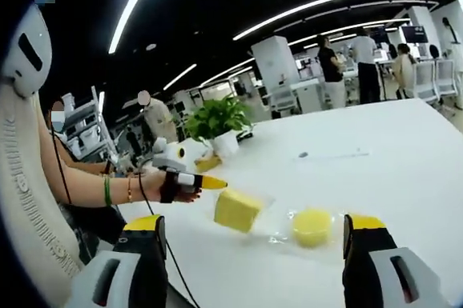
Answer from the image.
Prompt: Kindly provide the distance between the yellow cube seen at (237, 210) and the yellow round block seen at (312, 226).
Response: About 147 mm

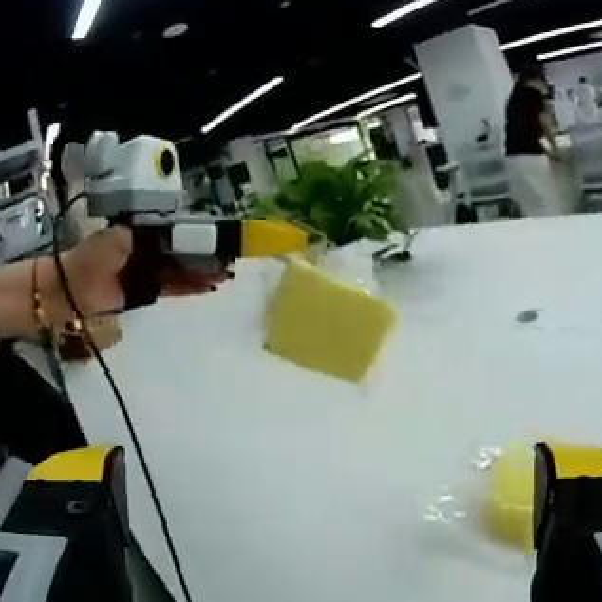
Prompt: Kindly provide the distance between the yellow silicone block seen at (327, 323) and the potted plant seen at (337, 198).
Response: About 589 mm

